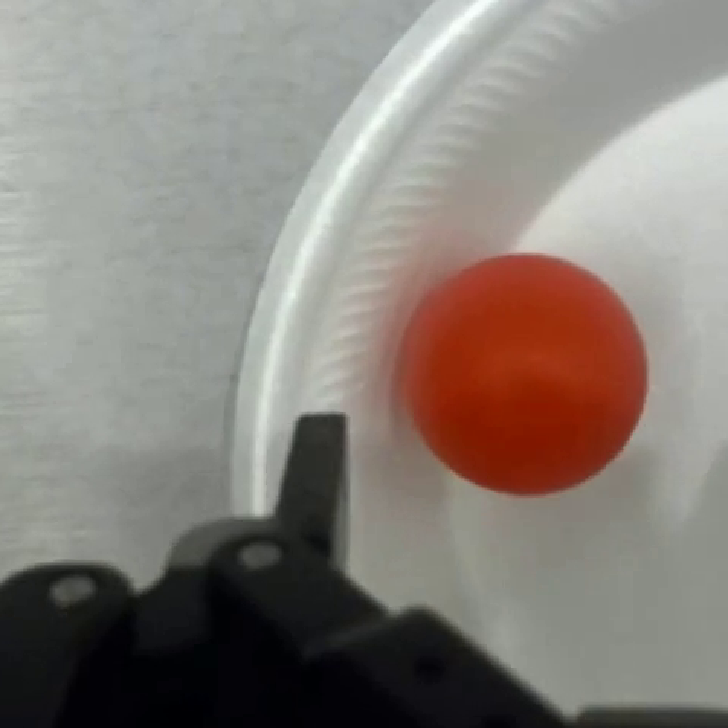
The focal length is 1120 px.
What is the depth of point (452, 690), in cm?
9.1
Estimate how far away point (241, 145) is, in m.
0.20
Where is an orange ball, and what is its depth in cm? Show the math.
Pixel: (521, 377)
Edge pixels: (462, 270), (586, 477)
Size in the image = sqrt((586 - 462)**2 + (477 - 270)**2) = 241 px
True size ~ 3.8 cm
Depth = focal length * true size / size in the image = 1120 * 3.8 / 241 = 17.7 cm
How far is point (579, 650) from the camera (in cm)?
21.7
